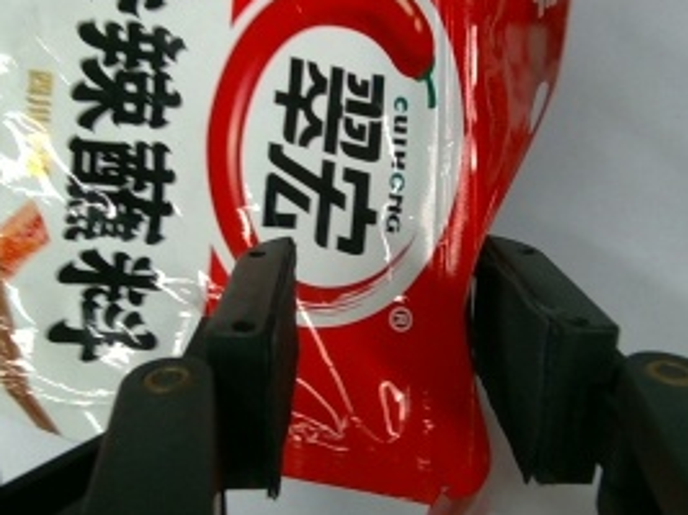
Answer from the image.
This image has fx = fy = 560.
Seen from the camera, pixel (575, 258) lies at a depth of 11.8 centimetres.
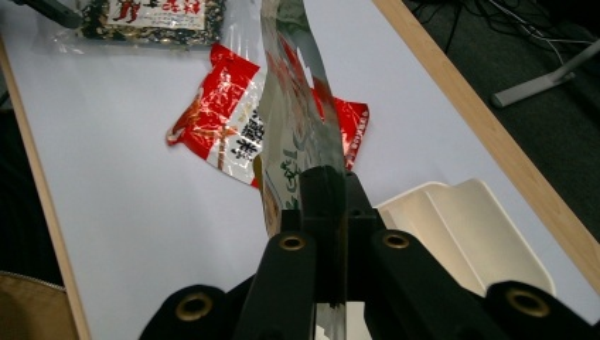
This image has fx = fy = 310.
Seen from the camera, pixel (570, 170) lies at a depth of 128.5 centimetres.
